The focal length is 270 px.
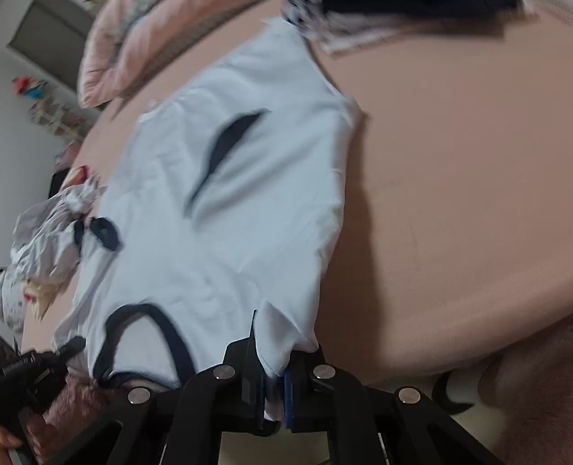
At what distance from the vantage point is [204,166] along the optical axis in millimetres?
243

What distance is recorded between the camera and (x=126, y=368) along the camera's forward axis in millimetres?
191

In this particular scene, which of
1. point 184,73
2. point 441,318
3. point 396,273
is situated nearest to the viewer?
point 441,318

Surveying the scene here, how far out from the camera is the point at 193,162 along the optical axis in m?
0.267

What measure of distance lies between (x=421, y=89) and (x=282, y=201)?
0.429ft

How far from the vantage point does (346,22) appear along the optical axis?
0.206m

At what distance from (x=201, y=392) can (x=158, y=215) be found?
0.761 feet

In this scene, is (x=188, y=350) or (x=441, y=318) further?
(x=188, y=350)

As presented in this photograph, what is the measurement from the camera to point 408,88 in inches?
6.64

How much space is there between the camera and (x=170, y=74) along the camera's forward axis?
0.607 meters

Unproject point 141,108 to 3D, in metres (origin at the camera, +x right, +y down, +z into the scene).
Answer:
(-0.379, -0.336, 0.605)

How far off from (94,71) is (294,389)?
106.6cm

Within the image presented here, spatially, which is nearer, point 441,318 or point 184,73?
point 441,318

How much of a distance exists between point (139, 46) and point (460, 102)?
0.864 metres

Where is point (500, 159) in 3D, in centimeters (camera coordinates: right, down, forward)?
(11.8, -4.2, 11.4)

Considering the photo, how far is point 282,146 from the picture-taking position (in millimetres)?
188

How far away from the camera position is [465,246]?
0.110 metres
